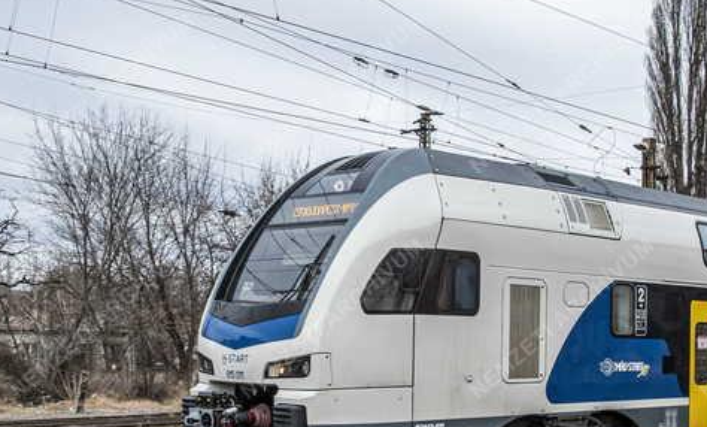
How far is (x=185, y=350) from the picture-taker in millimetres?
34014

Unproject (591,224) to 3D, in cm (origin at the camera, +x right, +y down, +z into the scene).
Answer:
(301, 14, 1384)

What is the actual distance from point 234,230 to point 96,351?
22.1 ft

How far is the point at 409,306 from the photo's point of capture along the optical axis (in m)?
11.3

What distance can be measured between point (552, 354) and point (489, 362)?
3.88 ft

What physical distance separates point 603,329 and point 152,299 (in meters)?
22.6

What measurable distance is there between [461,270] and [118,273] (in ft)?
76.5

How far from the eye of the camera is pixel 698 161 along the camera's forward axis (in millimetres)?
36235

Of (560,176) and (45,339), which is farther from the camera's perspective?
(45,339)

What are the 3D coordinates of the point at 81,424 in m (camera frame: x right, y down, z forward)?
(-5.42, 4.21, 21.15)

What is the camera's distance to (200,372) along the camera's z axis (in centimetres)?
1237

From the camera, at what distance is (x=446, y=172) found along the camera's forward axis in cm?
1218

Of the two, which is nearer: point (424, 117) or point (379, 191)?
point (379, 191)

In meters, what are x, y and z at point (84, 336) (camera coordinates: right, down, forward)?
(-8.16, 3.73, 32.17)

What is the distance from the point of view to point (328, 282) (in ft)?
35.9

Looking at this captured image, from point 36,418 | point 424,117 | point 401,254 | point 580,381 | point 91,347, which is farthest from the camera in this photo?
point 91,347

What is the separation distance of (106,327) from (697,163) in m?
19.9

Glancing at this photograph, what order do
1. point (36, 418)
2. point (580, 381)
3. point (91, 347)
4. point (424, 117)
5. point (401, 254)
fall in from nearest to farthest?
point (401, 254) < point (580, 381) < point (36, 418) < point (424, 117) < point (91, 347)

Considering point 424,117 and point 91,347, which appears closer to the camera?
point 424,117

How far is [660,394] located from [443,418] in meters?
4.38

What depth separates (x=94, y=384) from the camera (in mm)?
31463

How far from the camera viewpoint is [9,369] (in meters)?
31.3

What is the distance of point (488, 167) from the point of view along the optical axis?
1288cm
